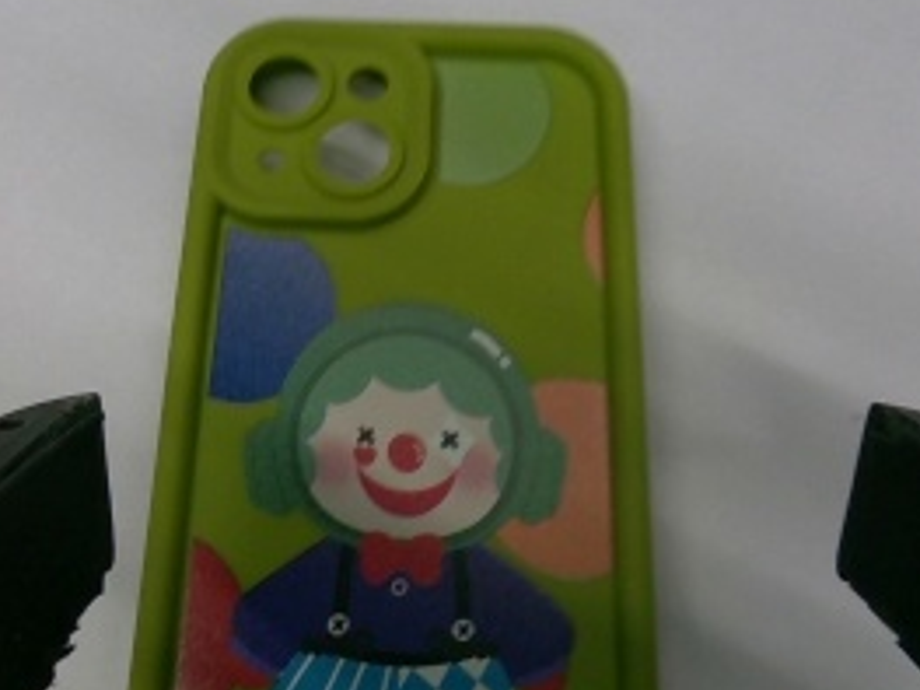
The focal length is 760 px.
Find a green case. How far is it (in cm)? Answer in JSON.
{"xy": [397, 635], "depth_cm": 11.0}
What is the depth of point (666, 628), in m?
0.119
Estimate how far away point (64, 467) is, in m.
0.077
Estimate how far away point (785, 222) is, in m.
0.137
